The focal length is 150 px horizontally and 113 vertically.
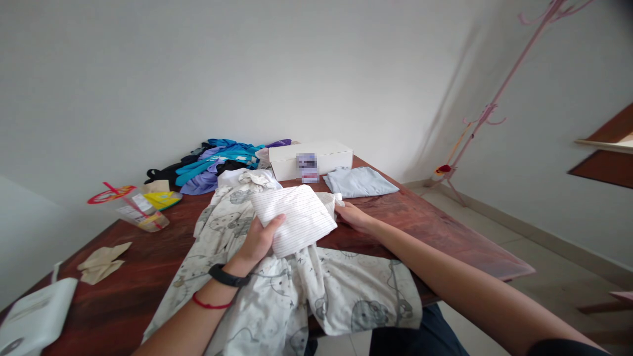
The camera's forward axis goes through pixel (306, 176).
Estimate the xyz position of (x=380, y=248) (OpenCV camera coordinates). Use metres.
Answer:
(0.165, 0.213, 0.341)

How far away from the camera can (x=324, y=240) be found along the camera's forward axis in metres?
0.369

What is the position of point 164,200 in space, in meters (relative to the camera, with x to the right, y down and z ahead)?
(-0.527, 0.118, 0.564)

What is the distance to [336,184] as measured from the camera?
0.542 m

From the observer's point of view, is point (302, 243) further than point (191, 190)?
No

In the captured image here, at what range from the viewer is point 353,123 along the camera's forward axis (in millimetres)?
1089

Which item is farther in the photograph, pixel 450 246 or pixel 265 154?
pixel 265 154

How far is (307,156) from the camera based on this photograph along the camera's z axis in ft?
1.944

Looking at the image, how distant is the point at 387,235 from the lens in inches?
12.08

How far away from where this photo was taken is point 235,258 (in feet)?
0.864

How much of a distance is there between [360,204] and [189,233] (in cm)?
52.6

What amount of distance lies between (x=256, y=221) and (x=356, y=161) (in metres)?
0.657

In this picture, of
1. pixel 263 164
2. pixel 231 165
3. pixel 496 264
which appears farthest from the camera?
pixel 263 164

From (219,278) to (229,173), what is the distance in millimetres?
468

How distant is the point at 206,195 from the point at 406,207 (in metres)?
0.729

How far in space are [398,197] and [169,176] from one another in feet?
3.101

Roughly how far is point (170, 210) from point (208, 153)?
378mm

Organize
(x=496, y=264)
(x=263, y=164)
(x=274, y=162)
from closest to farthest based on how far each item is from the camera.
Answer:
(x=496, y=264), (x=274, y=162), (x=263, y=164)

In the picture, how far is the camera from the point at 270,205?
308mm

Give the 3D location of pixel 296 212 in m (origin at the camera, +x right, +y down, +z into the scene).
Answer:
(-0.021, 0.101, 0.321)

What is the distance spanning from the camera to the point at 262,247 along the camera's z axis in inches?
10.31

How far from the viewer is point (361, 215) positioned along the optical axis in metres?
0.341

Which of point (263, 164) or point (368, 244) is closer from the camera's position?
point (368, 244)
